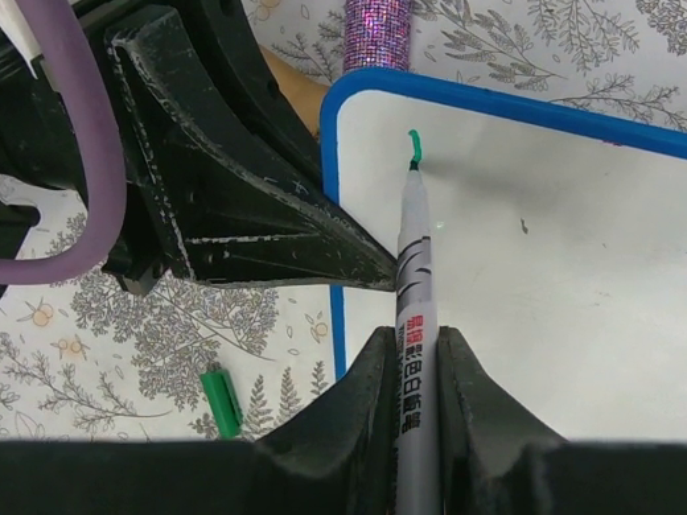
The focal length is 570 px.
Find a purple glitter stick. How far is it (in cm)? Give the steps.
Pixel: (370, 5)
Opposite edges: (345, 8), (410, 11)
Size in pixels = sqrt((410 - 345)^2 + (11 - 8)^2) = 65 px
True size ≈ 3.6 cm
Depth = focal length * true size / size in pixels = 570 * 3.6 / 65 = 31.6 cm
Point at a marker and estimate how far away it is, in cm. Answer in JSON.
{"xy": [416, 501], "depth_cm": 9.7}
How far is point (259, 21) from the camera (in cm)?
35.3
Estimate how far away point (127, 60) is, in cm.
15.8
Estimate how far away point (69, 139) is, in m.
0.174
